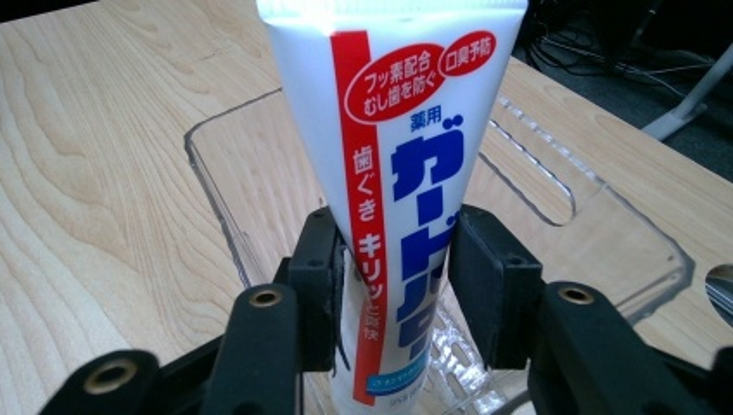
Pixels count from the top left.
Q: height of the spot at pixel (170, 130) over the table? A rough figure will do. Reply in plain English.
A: Relative to the table, the height of the spot at pixel (170, 130) is 0 cm.
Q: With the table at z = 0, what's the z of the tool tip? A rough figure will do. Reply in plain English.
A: The fingertips are 9 cm off the table.
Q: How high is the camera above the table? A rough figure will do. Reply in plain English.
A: The camera is 19 cm above the table.
